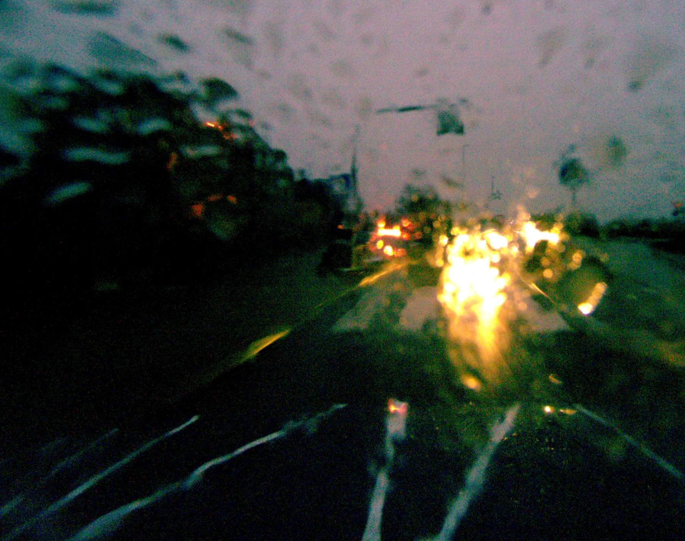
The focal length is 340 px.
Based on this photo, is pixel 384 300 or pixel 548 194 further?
pixel 548 194

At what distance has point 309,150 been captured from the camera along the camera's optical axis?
11506 mm

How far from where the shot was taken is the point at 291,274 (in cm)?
1299

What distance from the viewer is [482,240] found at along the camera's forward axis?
60.1 ft

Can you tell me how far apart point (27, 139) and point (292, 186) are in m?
18.3

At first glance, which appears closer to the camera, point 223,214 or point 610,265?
point 610,265

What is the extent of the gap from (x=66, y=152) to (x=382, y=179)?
19.1 meters

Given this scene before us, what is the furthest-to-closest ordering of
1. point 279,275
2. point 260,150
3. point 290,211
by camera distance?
point 290,211 → point 260,150 → point 279,275

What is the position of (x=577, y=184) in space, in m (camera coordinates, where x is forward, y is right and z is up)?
(8.32, 6.45, 2.31)

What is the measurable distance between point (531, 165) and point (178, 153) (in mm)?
22079

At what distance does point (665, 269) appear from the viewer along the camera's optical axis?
3.61 metres

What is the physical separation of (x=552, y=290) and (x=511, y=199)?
292 cm

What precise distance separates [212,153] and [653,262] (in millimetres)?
24634

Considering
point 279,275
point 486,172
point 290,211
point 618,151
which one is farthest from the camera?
point 486,172

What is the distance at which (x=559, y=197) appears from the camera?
28.4 ft

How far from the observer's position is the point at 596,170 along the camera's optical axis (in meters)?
8.02

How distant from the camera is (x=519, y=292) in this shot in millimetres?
8093

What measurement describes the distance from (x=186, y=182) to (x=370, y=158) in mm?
16404

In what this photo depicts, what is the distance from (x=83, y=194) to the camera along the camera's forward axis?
844 inches

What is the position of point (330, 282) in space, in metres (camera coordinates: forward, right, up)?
(10.88, -0.27, -0.34)

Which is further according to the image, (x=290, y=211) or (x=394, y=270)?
(x=290, y=211)

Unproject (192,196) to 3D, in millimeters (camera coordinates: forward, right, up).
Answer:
(24048, -9525, 4888)

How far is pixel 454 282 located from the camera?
10.2 m
